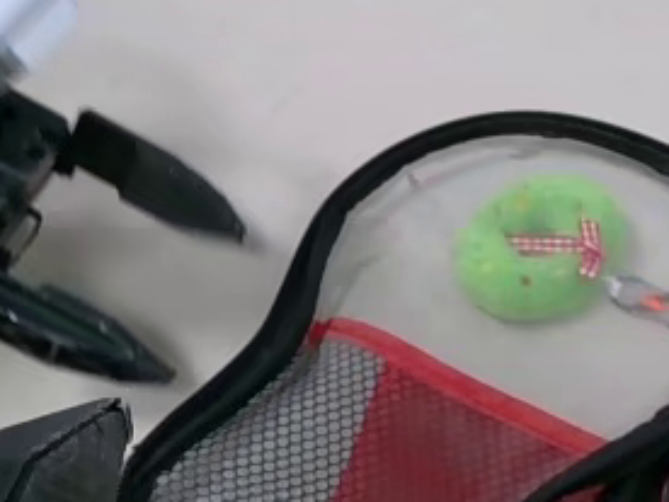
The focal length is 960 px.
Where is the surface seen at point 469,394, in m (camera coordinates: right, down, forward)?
(0.046, 0.049, 0.321)

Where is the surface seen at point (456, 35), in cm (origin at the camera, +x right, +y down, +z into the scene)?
(6.4, -11.2, 51.5)

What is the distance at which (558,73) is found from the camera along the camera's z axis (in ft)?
1.565

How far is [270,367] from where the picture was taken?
32.9 centimetres

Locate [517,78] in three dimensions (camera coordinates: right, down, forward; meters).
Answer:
(0.089, -0.083, 0.476)

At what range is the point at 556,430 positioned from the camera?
0.309 m

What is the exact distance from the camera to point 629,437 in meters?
0.299

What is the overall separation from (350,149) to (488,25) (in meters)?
0.133

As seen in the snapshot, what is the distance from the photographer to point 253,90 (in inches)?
19.12

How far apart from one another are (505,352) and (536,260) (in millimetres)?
43

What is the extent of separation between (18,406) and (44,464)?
279 mm

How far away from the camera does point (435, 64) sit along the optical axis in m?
0.493

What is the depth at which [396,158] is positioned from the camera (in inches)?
16.45

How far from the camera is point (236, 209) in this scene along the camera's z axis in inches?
16.43

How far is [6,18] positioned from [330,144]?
0.564ft

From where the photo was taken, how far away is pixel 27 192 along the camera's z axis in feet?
1.093

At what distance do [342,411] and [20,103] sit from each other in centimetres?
15.6

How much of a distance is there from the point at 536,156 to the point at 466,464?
168 mm
